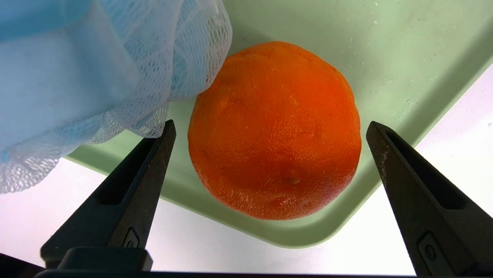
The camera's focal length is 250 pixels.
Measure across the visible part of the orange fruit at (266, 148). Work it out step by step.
True size: about 7.2 cm
Endpoints: (224, 204), (330, 65)
Size in pixels = sqrt((330 - 224)^2 + (204 - 65)^2) = 175 px
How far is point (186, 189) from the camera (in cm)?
17.4
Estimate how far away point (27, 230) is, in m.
0.199
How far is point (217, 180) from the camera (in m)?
0.101
